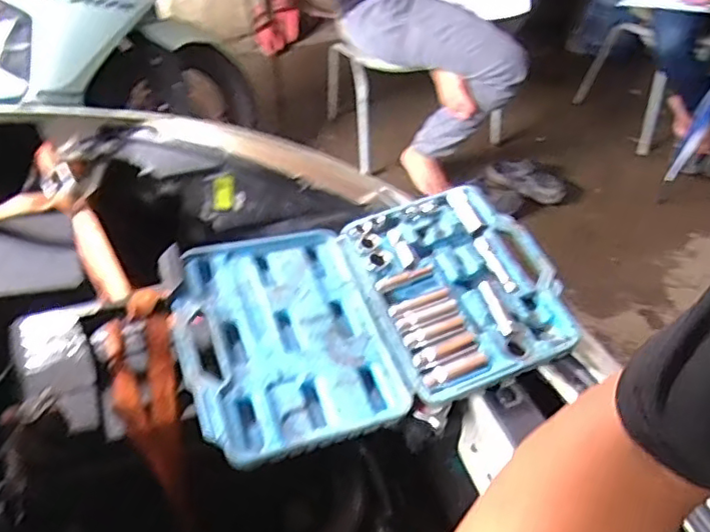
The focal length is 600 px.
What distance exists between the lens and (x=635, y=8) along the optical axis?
2.031 meters

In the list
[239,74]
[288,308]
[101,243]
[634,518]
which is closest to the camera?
[634,518]

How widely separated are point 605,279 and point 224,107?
130.6 centimetres

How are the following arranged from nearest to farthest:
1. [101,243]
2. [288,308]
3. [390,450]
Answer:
[288,308] → [101,243] → [390,450]

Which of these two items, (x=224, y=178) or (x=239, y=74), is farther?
(x=239, y=74)

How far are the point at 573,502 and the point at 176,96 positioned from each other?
1789 millimetres

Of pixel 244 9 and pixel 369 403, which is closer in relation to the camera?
pixel 369 403

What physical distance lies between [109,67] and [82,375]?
4.448ft

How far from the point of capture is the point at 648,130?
2161mm

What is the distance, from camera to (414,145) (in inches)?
78.66

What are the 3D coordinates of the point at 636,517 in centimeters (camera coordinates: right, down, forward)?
(14.8, 13.3, 31.3)

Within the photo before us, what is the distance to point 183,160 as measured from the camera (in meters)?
0.768

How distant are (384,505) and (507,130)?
1.787 m

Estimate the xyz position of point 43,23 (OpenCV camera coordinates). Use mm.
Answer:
(-738, -576, 1453)

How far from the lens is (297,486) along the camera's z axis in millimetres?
711

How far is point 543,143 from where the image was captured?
2.286 m

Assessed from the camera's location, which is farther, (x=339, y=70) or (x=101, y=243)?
(x=339, y=70)

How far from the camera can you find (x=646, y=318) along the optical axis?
5.421 ft

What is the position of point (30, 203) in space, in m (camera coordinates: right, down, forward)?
(-0.381, -0.073, 0.720)

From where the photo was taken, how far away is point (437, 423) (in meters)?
0.581

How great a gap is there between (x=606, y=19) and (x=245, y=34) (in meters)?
1.520

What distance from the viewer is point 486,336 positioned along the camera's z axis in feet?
1.987

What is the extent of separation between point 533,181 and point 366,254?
4.810 feet
